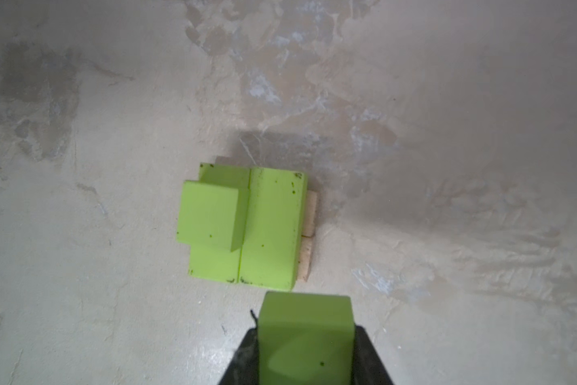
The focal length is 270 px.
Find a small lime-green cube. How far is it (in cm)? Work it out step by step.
Pixel: (304, 324)
Edges: (259, 343), (352, 350)
Apparent span = sqrt((352 - 259)^2 + (350 - 343)^2) = 93 px
True span ≈ 2.9 cm
Depth = focal length * true span / apparent span = 270 * 2.9 / 93 = 8.4 cm
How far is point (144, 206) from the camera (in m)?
0.19
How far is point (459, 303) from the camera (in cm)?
15.9
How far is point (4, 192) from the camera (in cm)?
20.9
